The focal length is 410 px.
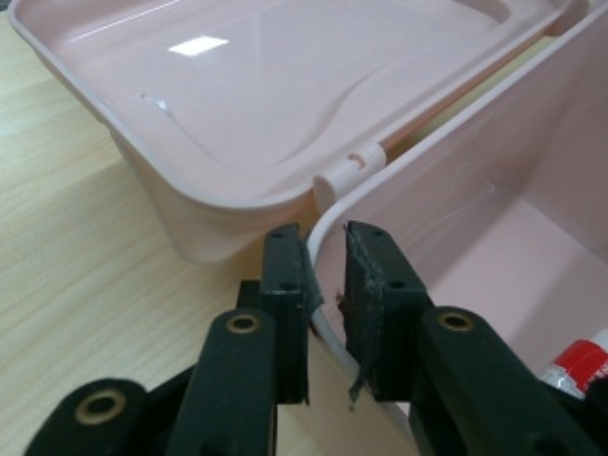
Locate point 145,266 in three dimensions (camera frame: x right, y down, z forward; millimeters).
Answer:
(-86, 21, 220)

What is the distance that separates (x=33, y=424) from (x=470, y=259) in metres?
0.242

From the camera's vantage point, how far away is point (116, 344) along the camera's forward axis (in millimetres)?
198

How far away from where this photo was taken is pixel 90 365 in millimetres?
192

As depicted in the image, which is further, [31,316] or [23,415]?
[31,316]

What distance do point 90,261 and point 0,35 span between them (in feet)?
0.657

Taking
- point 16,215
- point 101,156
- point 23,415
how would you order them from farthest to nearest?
point 101,156
point 16,215
point 23,415

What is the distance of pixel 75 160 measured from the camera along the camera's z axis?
0.245 metres

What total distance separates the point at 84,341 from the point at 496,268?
0.234 meters

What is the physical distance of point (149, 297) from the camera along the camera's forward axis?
212 millimetres

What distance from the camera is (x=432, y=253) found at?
0.248 m

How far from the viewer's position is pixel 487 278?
25.1cm

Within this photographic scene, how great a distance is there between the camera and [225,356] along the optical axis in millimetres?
62

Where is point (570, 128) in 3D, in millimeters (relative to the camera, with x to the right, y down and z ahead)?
(149, -56, 233)

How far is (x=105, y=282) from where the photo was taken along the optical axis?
21.2 centimetres

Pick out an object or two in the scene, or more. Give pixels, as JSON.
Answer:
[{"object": "small red-and-white tube", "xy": [584, 363]}]

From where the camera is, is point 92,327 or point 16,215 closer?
point 92,327

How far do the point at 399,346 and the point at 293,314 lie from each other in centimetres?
2.1
